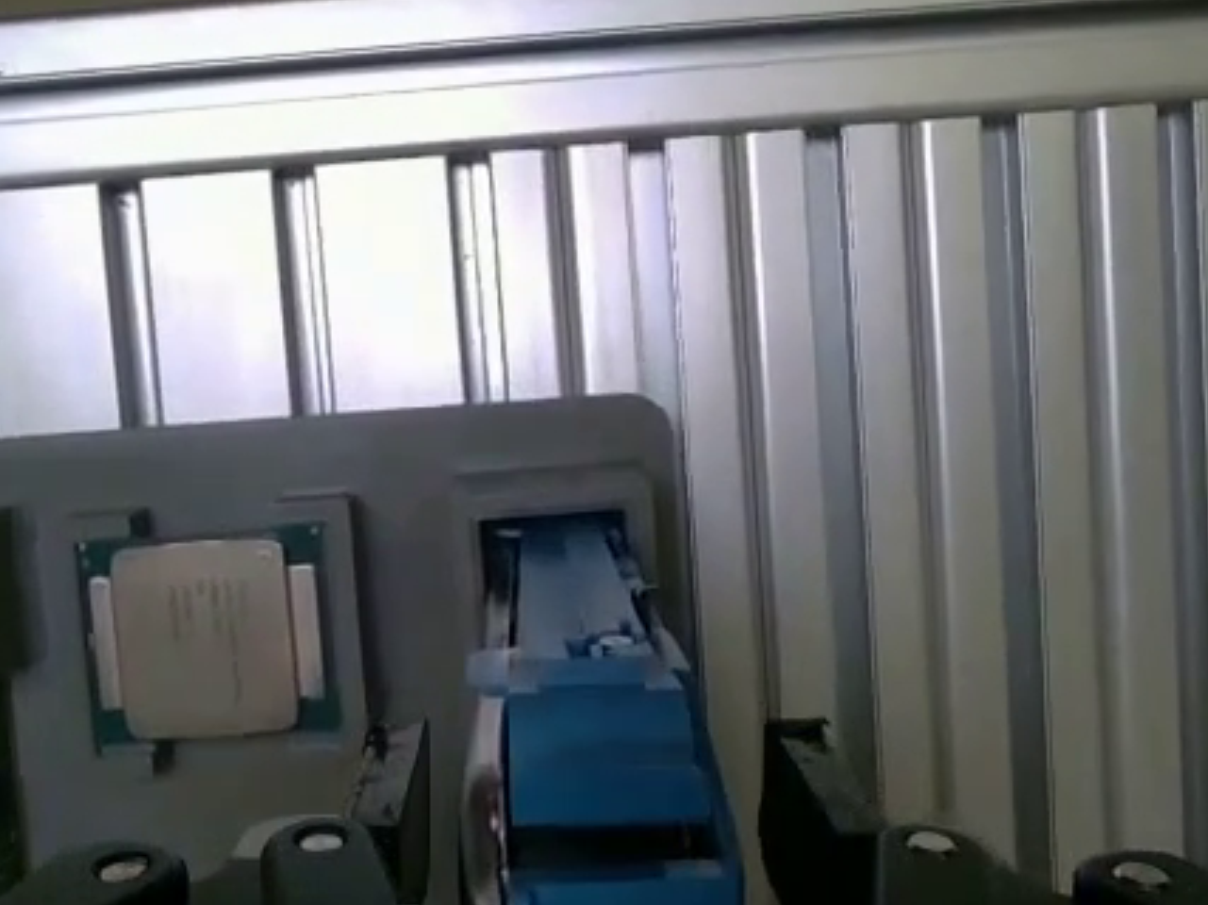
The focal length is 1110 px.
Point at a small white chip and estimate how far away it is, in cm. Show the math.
Location: (205, 640)
Edge pixels: (193, 541), (213, 735)
Size in pixels = sqrt((213 - 193)^2 + (735 - 541)^2) = 195 px
Real size: about 4.2 cm
Depth = focal length * real size / size in pixels = 1110 * 4.2 / 195 = 23.9 cm
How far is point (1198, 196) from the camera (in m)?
0.249
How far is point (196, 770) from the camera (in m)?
0.247
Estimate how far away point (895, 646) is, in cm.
25.5
